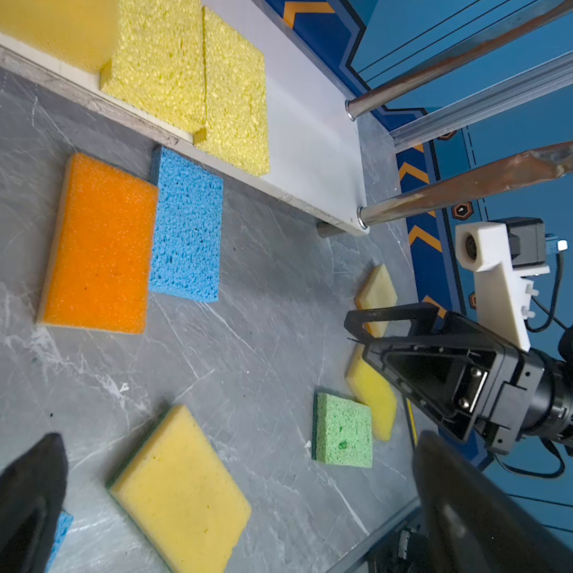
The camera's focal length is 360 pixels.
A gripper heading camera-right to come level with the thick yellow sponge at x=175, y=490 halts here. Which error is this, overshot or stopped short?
Overshot
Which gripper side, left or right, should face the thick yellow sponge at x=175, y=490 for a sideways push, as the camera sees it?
Left
